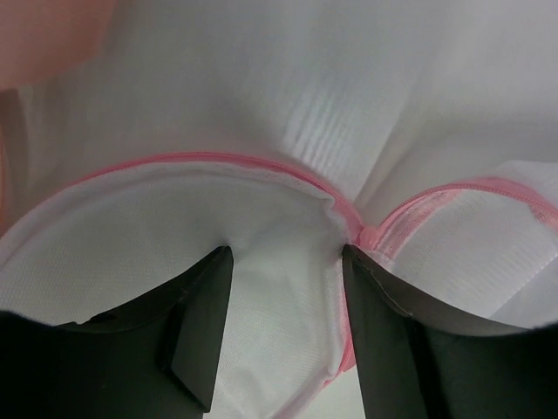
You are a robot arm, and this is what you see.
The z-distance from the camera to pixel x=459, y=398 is 5.4 cm.
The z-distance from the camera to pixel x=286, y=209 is 13.8 cm.
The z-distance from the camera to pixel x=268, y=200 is 13.4 cm.
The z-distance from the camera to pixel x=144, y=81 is 11.1 cm.
